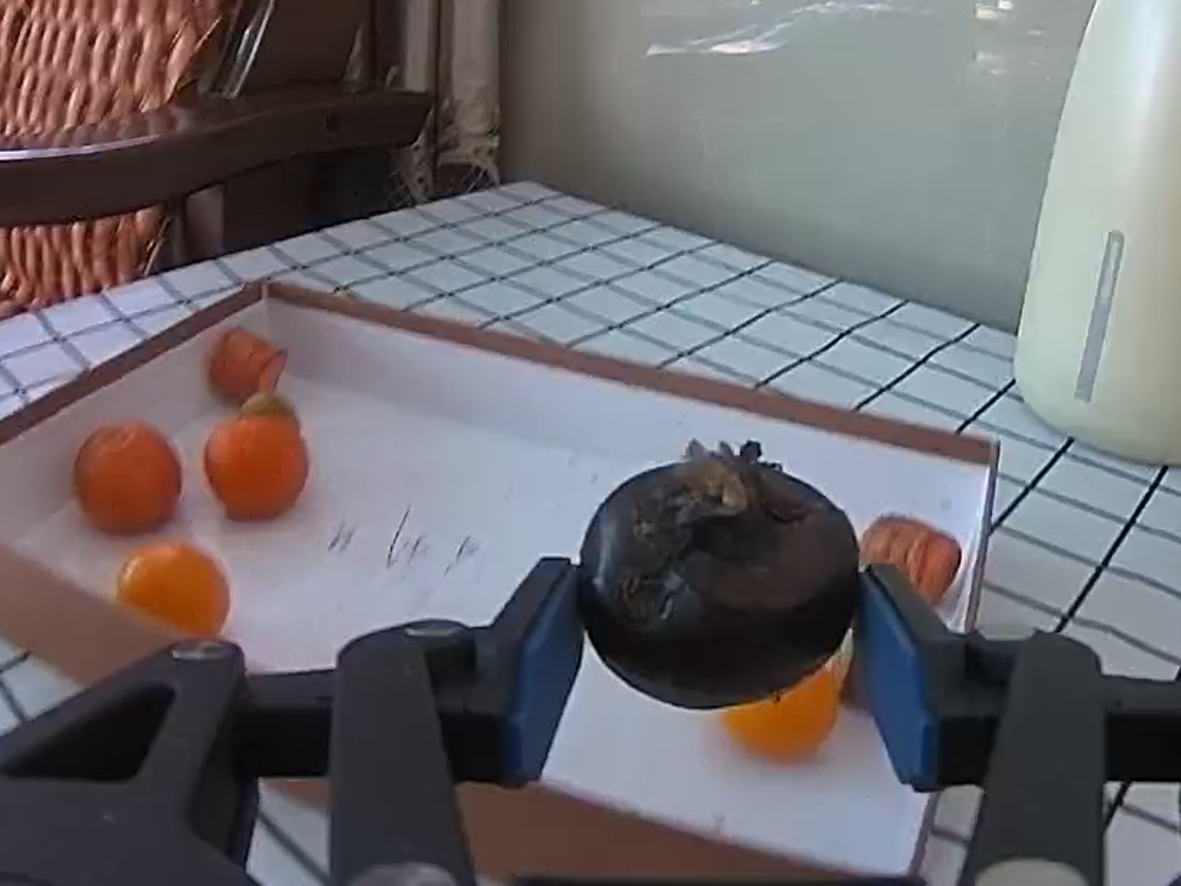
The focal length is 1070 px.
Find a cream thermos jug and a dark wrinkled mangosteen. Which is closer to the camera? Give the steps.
Cream thermos jug: pixel (1178, 205), depth ≈ 43.0 cm
Dark wrinkled mangosteen: pixel (717, 566), depth ≈ 13.1 cm
Comparison: 13.1 < 43.0
Closer: dark wrinkled mangosteen
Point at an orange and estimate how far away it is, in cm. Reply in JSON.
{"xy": [129, 475], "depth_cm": 33.9}
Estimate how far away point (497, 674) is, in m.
0.098
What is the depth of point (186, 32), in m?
0.723
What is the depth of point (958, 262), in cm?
65.7
